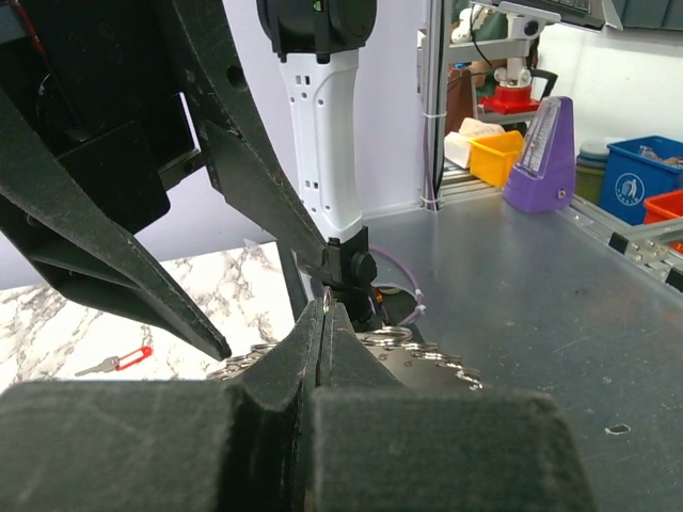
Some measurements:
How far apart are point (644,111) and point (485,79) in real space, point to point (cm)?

The distance is about 132 cm.

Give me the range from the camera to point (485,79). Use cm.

133 cm or so.

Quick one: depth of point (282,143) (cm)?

It's 74 cm away.

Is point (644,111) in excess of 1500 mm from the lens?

yes

